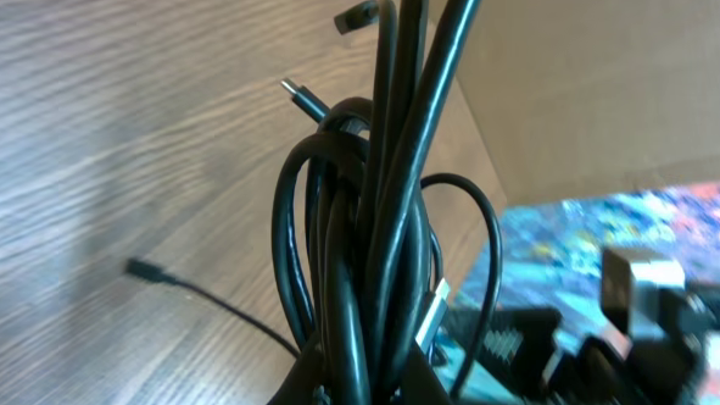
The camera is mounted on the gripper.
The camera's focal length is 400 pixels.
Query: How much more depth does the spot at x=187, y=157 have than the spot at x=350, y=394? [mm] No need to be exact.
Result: 313mm.
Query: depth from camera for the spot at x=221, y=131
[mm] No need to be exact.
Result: 403mm.
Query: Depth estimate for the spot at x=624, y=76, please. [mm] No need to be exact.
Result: 595mm.
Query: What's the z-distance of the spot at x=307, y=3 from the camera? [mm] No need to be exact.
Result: 512mm.
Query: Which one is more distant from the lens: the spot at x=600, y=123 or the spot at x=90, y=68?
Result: The spot at x=600, y=123.
